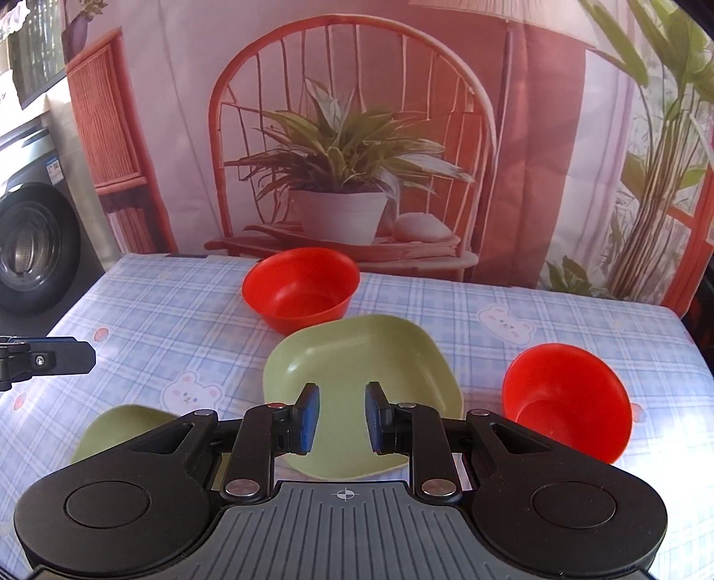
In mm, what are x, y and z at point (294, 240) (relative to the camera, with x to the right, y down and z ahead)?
(-77, -116, 532)

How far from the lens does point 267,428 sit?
79 millimetres

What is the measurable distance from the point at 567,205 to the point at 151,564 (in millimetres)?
542

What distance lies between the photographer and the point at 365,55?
0.316 m

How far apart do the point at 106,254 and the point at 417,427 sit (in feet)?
5.099

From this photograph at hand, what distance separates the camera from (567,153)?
1.111ft

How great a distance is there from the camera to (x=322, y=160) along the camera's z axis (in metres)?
0.429

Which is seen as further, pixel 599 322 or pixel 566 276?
pixel 566 276

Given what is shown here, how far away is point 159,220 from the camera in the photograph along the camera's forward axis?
21.48 inches

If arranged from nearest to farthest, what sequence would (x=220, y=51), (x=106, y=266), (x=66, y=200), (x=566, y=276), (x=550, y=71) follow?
(x=550, y=71) → (x=220, y=51) → (x=566, y=276) → (x=66, y=200) → (x=106, y=266)

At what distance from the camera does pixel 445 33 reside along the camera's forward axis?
27.5 cm

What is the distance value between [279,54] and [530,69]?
0.317 m

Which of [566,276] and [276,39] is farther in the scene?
[566,276]

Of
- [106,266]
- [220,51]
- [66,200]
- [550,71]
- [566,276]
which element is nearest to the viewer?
[550,71]

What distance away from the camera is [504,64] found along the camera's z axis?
0.283 metres

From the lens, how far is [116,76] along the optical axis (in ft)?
1.154

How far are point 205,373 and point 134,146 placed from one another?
43.7 centimetres

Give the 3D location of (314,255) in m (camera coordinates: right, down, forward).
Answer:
(-0.030, -0.063, 0.369)

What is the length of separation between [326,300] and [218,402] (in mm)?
161

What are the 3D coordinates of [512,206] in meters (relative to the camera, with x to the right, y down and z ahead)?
(0.247, -0.152, 0.422)

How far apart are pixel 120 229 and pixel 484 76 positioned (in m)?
0.704

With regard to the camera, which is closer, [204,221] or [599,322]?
[599,322]

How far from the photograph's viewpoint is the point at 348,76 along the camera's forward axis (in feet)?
1.116
